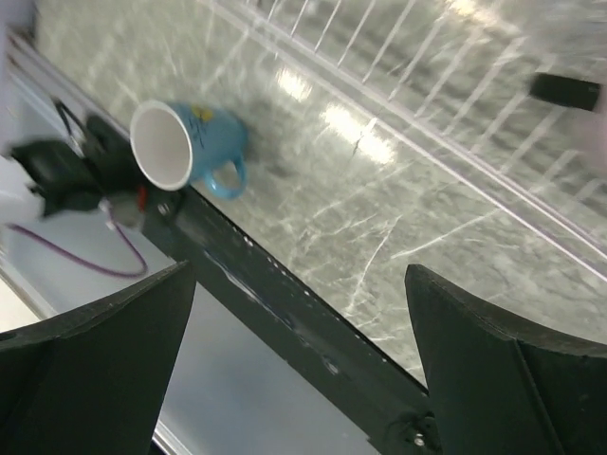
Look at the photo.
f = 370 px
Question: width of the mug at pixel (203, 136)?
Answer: 79 mm, roughly.

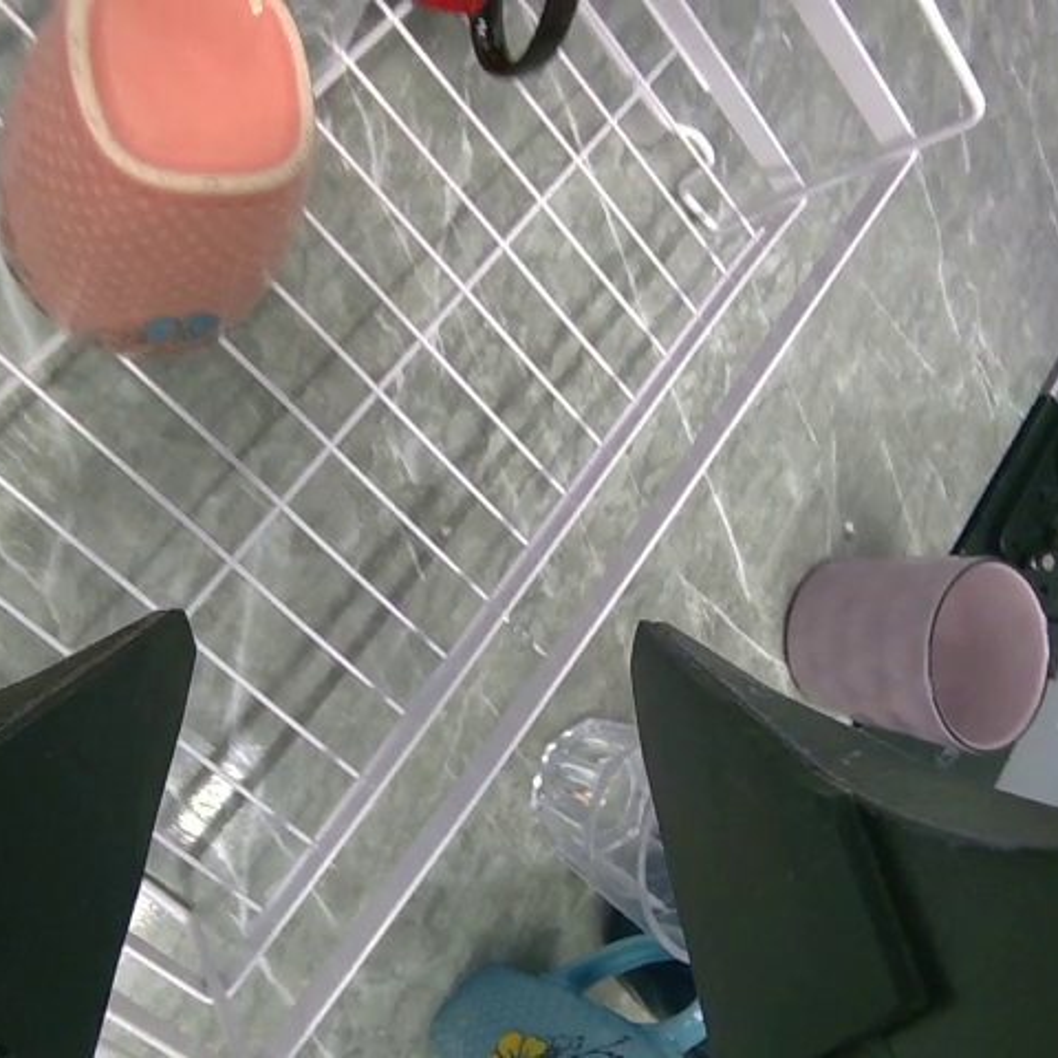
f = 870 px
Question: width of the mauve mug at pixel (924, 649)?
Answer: 81 mm, roughly.

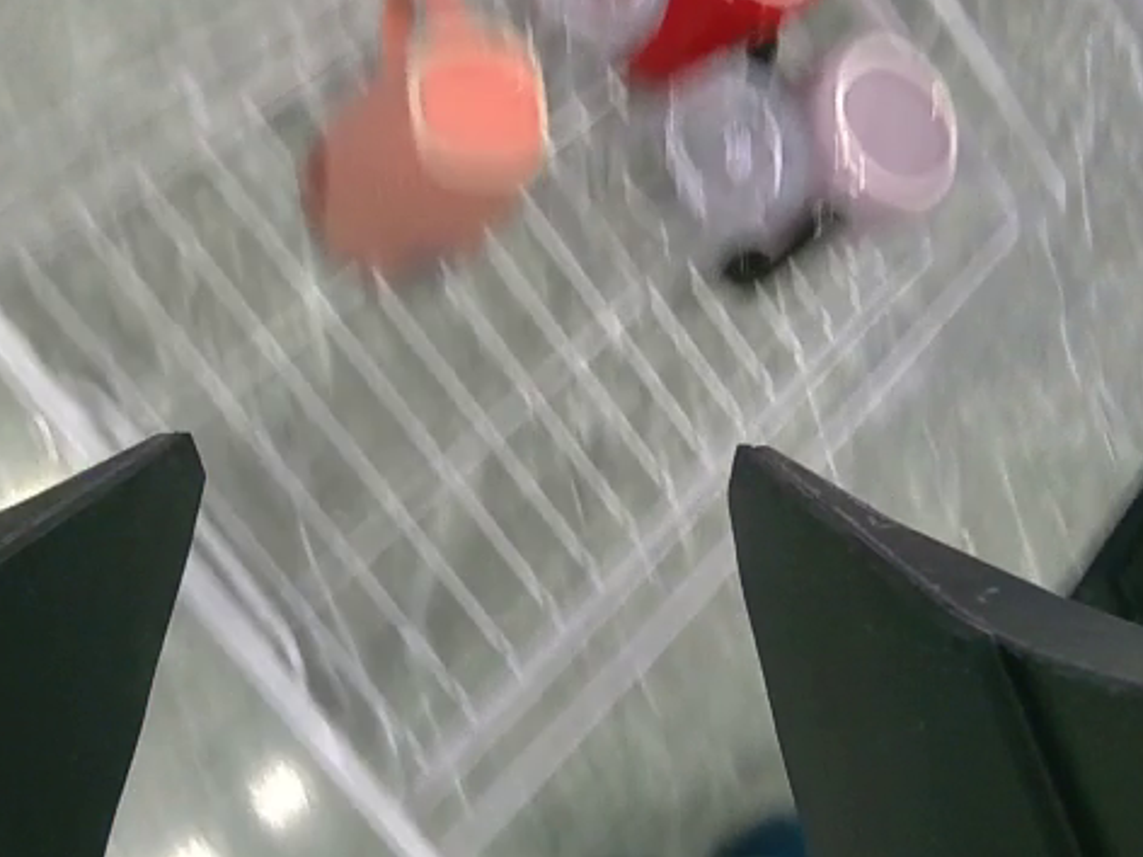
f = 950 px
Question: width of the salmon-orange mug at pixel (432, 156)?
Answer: 71 mm, roughly.

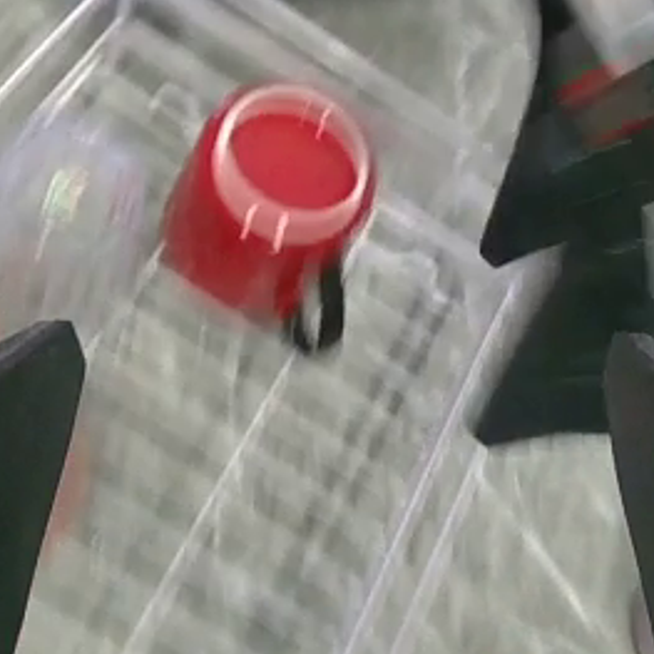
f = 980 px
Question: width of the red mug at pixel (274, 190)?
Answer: 80 mm, roughly.

